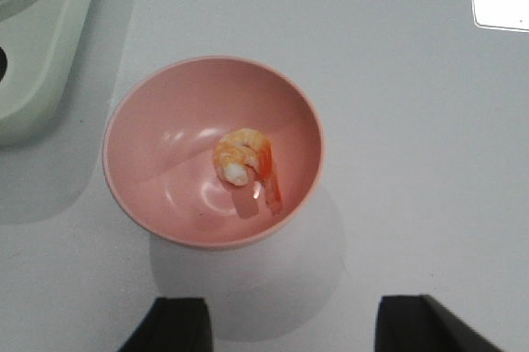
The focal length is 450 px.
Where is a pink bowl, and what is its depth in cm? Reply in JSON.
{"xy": [165, 128], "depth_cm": 31.3}
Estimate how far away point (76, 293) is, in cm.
29.9
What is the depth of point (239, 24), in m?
0.39
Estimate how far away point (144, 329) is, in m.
0.09
